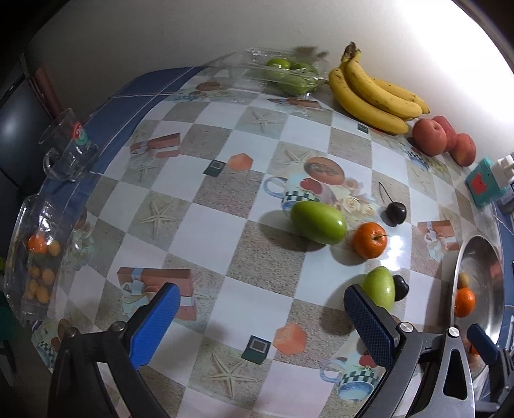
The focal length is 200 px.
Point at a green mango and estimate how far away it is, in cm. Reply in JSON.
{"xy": [320, 222], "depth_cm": 16.9}
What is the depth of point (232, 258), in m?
0.188
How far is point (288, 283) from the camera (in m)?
0.179
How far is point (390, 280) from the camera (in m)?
0.146
